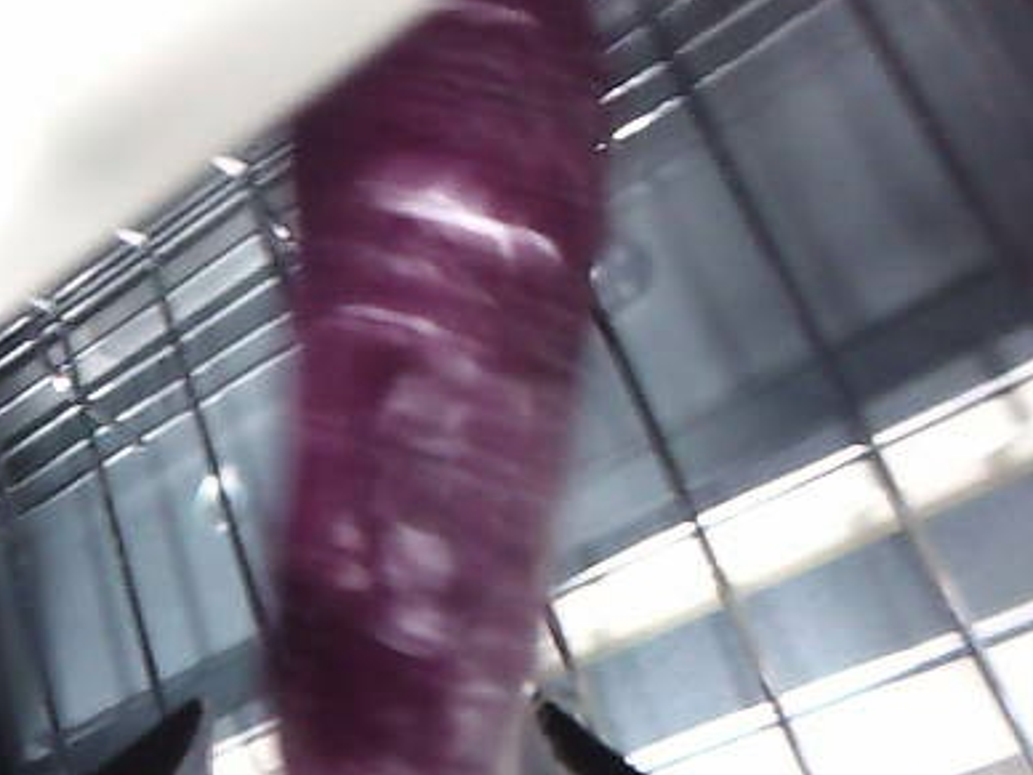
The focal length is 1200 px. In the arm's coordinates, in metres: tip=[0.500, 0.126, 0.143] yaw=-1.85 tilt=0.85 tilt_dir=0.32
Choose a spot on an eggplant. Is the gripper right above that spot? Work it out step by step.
Eggplant: at (437, 528)
Where the gripper would land: (385, 730)
Offset right in the picture ≈ 0.009 m
Offset up in the picture ≈ 0.021 m
Picture right, in the arm's axes = (cos(yaw), sin(yaw)) = (cos(-1.85), sin(-1.85)) = (-0.276, -0.961)
Picture up, in the arm's axes = (-sin(yaw), cos(yaw)) = (0.961, -0.276)
Move = offset right × picture right + offset up × picture up = 0.009 × (-0.276, -0.961) + 0.021 × (0.961, -0.276) = (0.018, -0.014) m
Target = tip + move = (0.500, 0.126) + (0.018, -0.014) = (0.518, 0.112) m
Distance to move = √(0.018² + (-0.014)²) = 0.023 m
Lined up (within 0.02 m)? 0.023 ≥ 0.02, so no
